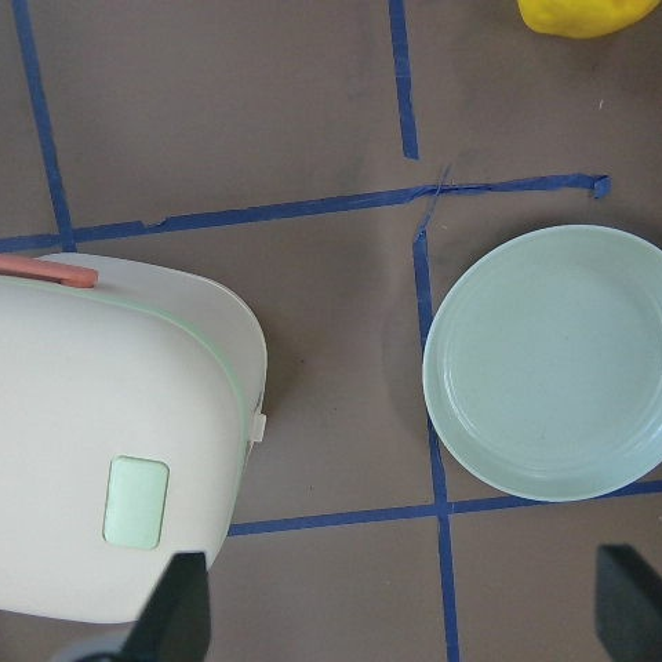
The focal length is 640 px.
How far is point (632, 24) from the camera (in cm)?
41.3
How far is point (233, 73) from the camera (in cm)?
42.3
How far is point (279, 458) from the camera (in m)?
0.49
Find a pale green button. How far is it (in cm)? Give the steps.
Pixel: (137, 482)
Edge pixels: (107, 498), (163, 506)
Span in pixels = √((163 - 107)² + (506 - 498)²) = 57 px
Actual span ≈ 2.5 cm
Distance from the camera = focal length × actual span / span in pixels = 640 × 2.5 / 57 = 28.1 cm
